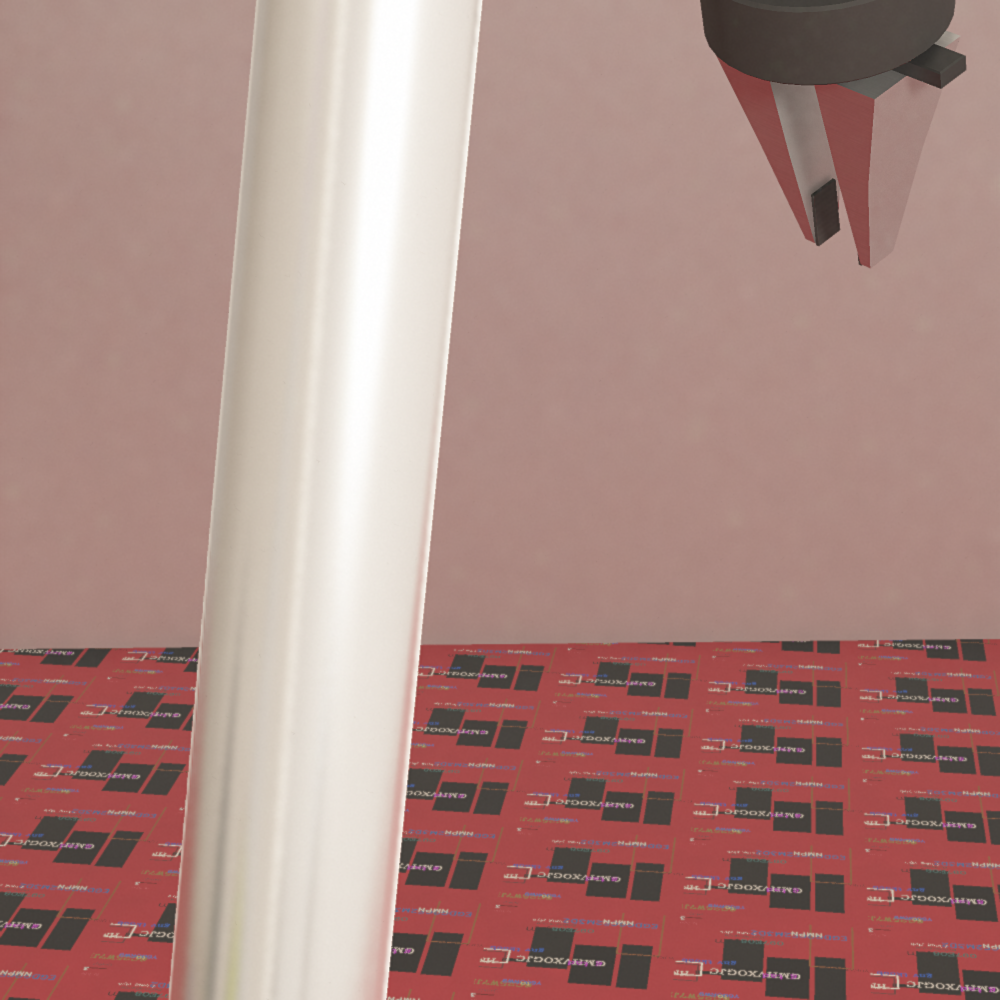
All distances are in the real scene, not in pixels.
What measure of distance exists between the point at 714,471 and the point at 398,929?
1055mm

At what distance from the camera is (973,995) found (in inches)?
103.77

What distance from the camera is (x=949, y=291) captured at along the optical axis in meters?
3.524

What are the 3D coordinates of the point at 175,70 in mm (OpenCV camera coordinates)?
(-442, -584, 3377)

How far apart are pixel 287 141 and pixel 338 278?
0.088ft

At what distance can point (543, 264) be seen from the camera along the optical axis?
3482mm

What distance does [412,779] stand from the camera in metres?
3.169

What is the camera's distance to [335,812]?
46.4 cm

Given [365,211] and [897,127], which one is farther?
[897,127]

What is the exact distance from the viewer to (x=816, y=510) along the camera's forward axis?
3.610 meters

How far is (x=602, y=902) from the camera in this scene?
283.9 centimetres

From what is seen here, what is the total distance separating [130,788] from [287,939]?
107.04 inches

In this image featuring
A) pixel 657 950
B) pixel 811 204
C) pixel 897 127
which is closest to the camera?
pixel 897 127

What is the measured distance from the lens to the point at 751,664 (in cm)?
357.3

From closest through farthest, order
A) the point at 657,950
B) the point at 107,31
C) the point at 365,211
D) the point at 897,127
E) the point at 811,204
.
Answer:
the point at 365,211 → the point at 897,127 → the point at 811,204 → the point at 657,950 → the point at 107,31

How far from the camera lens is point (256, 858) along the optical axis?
1.520 ft

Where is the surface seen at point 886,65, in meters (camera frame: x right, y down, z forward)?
(0.113, -0.127, 0.723)

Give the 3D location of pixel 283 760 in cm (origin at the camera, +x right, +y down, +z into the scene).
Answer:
(-4.0, 4.8, 46.2)

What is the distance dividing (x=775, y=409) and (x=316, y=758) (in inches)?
123.43

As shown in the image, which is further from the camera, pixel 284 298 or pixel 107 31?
pixel 107 31

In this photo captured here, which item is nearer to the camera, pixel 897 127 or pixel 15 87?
pixel 897 127

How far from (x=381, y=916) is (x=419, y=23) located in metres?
0.169

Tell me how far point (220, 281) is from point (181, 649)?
548mm
